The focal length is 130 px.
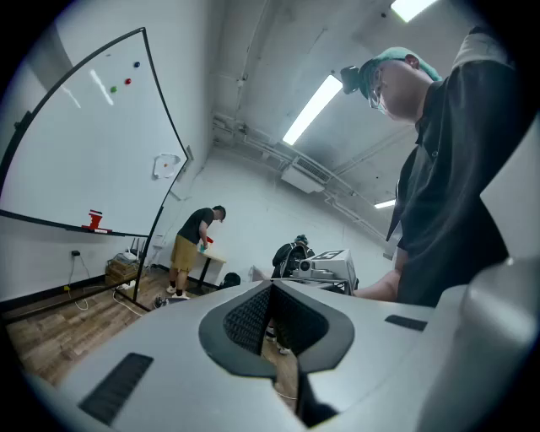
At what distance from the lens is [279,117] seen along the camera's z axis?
192.2 cm

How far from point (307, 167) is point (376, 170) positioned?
1583mm

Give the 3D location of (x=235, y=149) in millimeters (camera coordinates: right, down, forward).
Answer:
(-870, -1664, 2915)

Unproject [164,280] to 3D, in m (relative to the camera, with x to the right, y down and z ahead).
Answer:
(-1.856, 1.127, 1.693)

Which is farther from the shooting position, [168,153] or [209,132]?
[209,132]

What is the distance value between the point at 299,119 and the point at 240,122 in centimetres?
112.7

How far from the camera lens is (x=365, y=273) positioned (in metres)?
3.712

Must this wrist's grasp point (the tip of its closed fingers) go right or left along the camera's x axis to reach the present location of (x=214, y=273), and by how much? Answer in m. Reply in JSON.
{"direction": "left", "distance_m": 1.138}

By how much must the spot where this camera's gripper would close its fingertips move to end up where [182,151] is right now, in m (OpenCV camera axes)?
(-0.865, -0.686, 0.908)

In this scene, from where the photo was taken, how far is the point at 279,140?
2155 mm

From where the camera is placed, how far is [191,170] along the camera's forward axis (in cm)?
221.6

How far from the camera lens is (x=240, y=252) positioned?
258.8cm

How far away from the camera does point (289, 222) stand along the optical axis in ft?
10.245

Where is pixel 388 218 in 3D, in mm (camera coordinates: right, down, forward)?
(4360, 106, 3712)

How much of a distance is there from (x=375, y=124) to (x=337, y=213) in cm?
272.2

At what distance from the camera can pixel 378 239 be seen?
4233 mm

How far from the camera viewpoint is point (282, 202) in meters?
3.150

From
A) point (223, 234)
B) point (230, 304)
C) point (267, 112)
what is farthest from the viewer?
point (223, 234)

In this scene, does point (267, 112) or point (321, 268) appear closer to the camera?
point (321, 268)

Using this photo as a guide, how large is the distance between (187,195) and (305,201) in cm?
287.9

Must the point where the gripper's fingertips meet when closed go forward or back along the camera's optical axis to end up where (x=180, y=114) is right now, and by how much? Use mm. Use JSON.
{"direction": "forward", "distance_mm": 1037}

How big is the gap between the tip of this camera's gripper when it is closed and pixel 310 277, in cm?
13.0

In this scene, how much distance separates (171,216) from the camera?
2.185 m

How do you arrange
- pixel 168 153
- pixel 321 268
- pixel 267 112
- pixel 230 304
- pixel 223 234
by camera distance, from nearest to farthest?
1. pixel 230 304
2. pixel 321 268
3. pixel 168 153
4. pixel 267 112
5. pixel 223 234

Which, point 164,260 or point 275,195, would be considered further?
point 275,195

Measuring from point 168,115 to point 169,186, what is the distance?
652mm

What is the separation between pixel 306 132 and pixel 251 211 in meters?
1.991
